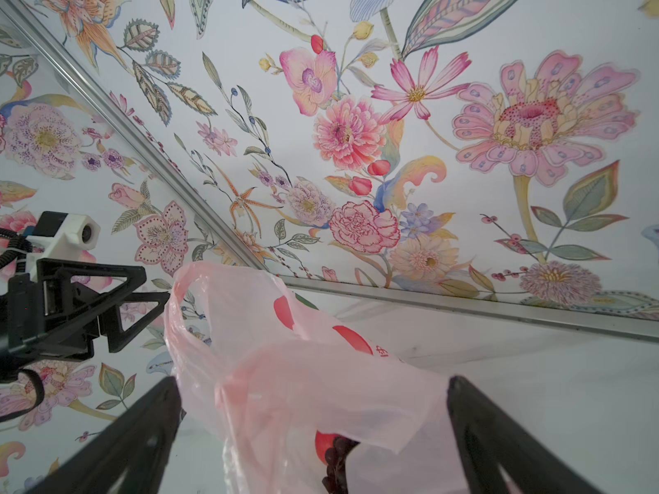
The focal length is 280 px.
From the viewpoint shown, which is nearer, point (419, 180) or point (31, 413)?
point (419, 180)

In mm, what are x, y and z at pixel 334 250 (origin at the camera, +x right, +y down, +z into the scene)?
(8, 5, 649)

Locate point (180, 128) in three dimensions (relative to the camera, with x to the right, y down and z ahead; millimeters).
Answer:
(-316, -235, 553)

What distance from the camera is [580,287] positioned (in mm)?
434

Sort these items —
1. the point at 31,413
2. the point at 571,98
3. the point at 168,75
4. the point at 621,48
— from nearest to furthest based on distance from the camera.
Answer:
1. the point at 621,48
2. the point at 571,98
3. the point at 168,75
4. the point at 31,413

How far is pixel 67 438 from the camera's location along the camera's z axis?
0.556m

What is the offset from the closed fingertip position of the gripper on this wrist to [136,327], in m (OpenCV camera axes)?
(-0.217, 0.042, 0.214)

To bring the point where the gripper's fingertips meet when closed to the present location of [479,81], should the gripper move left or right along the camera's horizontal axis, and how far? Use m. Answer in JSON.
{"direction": "right", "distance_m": 0.164}

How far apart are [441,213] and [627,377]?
0.283 metres

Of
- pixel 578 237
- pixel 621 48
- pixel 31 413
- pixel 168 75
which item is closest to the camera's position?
pixel 621 48

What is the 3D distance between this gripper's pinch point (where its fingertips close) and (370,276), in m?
0.570

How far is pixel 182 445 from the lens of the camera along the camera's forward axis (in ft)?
2.073

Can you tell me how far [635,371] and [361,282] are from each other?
1.451 feet

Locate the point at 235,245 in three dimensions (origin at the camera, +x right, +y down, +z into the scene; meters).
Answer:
(-0.288, -0.006, 0.824)

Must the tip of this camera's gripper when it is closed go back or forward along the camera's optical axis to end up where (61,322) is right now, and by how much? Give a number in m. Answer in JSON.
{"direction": "forward", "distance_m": 0.138}

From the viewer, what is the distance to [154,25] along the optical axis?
0.393m

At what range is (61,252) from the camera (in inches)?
10.69

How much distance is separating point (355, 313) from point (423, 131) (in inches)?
15.47

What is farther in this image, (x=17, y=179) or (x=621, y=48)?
(x=17, y=179)

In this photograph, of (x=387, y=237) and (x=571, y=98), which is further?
(x=387, y=237)

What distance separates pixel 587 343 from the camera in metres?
0.409

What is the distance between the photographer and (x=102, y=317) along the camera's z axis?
29.8 cm

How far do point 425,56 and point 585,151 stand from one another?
0.193 metres

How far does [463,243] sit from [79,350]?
20.56 inches

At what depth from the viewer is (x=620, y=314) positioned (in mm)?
429

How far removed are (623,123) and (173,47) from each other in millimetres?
576

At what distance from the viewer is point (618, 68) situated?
0.248 m
